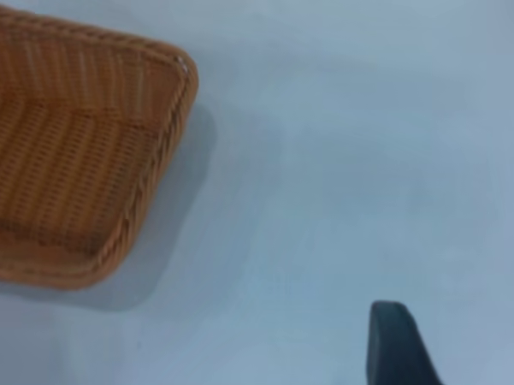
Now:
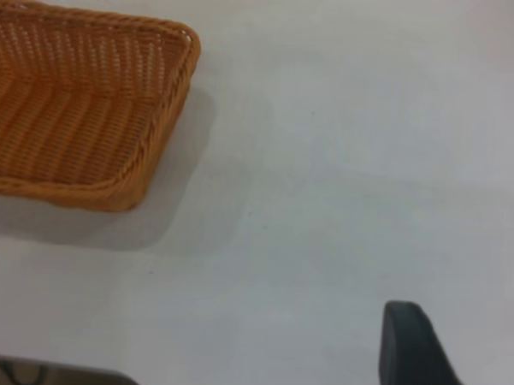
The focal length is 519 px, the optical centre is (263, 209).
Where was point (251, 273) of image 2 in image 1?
[251, 346]
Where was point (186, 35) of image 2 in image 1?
[182, 64]
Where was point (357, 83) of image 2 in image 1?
[379, 107]
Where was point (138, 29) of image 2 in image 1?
[123, 49]
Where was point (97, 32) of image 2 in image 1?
[75, 47]
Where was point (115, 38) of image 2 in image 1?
[97, 56]
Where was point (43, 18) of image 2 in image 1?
[9, 25]
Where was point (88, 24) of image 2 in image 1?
[63, 37]
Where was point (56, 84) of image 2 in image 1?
[30, 96]
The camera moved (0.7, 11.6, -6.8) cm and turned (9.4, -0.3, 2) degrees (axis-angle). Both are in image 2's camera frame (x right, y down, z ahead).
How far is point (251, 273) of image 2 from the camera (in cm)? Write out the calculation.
Match in image 1: (251, 346)
Lens distortion: small
Without the rotation = (251, 346) rotated by (-9.4, 0.3, -2) degrees = (260, 442)
Disparity in y = 442 - 273 = 169 px
Pixels from centre = 442 - 209 = 233 px
Depth = (focal length * move down - pixels from centre * move ahead) / disparity = (519 * 11.6 - 233 * (-6.8)) / 169 = (6020.4 - (-1584.4)) / 169 = 7604.8 / 169 = 45.0 cm
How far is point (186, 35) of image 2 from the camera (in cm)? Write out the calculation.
Match in image 1: (182, 64)
Lens distortion: small
Without the rotation = (182, 64) rotated by (-9.4, 0.3, -2) degrees = (184, 155)
Disparity in y = 155 - 35 = 120 px
Pixels from centre = 155 - 209 = -54 px
Depth = (focal length * move down - pixels from centre * move ahead) / disparity = (519 * 11.6 - (-54) * (-6.8)) / 120 = (6020.4 - 367.2) / 120 = 5653.2 / 120 = 47.1 cm
